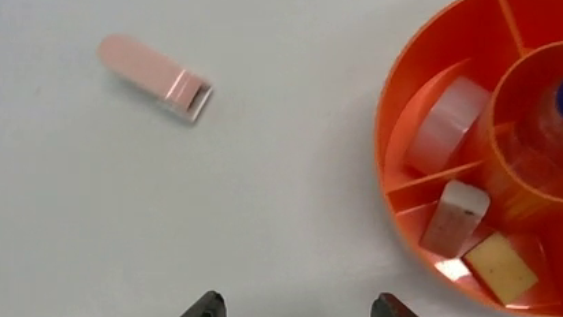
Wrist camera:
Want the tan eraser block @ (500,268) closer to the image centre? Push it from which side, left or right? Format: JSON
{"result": "right"}
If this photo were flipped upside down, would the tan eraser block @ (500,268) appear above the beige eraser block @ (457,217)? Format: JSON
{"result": "yes"}
